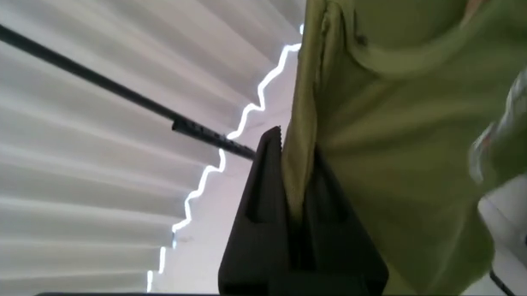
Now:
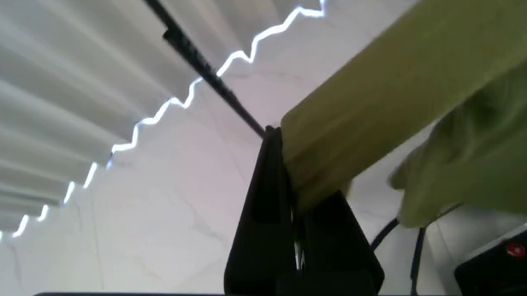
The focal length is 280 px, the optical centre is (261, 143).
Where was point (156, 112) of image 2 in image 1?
[199, 184]
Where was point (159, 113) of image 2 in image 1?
[201, 184]
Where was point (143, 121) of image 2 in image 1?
[190, 196]
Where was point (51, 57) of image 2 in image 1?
[103, 171]
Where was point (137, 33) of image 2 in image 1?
[161, 125]
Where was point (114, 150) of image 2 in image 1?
[174, 230]
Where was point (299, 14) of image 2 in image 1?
[289, 51]
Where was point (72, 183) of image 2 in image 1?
[149, 272]
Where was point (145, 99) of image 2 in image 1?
[187, 177]
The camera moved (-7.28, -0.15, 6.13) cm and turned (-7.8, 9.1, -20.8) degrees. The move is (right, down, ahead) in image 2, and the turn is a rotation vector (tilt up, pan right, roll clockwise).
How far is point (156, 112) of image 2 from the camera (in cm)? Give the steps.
In image 1: (199, 184)
Lens distortion: small
Corrected for the turn = (199, 184) rotated by (7.8, -9.1, 20.8) degrees = (147, 113)
Shift in x = 147 - 156 = -9 px, too small to triangulate
Depth by eye: about 152.7 cm
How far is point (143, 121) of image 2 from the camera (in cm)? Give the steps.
In image 1: (190, 196)
Lens distortion: small
Corrected for the turn = (190, 196) rotated by (7.8, -9.1, 20.8) degrees = (134, 122)
Shift in x = 134 - 143 = -9 px, too small to triangulate
Depth by eye: about 153.8 cm
